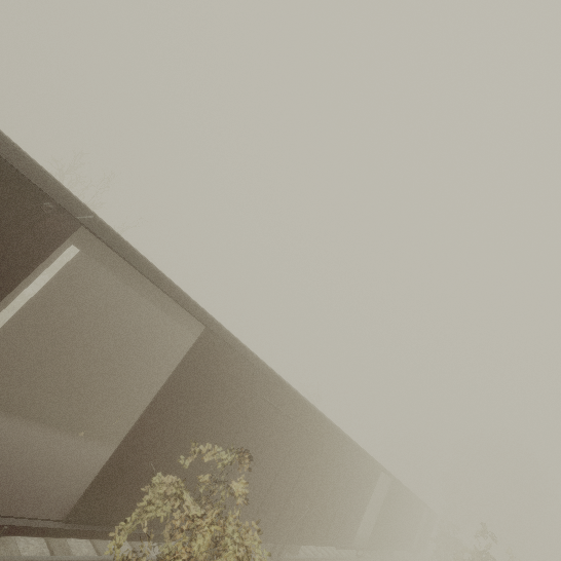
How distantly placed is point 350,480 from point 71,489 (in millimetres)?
11092

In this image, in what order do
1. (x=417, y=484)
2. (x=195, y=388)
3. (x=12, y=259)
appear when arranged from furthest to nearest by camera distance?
1. (x=417, y=484)
2. (x=195, y=388)
3. (x=12, y=259)

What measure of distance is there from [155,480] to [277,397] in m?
3.60

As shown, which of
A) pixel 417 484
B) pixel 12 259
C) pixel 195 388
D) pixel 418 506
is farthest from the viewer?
pixel 417 484

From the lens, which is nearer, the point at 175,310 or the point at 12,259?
the point at 12,259

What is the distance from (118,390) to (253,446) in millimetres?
3799

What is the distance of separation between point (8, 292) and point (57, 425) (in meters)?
5.59

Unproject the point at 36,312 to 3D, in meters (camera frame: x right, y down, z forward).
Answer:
(-5.07, 0.65, 7.24)

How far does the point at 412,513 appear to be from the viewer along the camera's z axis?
82.6ft

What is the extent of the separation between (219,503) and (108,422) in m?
4.90

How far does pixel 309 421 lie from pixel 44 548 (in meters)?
6.31

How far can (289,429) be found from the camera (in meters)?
9.34

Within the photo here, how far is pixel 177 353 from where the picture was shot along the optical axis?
10.1m

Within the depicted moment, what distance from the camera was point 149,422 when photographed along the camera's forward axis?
5855mm

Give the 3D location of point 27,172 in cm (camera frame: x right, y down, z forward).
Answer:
(-275, -119, 369)

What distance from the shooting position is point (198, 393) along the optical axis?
6514mm

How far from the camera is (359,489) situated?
48.6 ft

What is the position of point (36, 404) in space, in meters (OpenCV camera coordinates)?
(-5.31, 2.68, 7.71)

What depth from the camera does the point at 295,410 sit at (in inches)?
368

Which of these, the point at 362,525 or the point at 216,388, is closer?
the point at 216,388

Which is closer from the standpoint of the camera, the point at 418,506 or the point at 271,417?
the point at 271,417
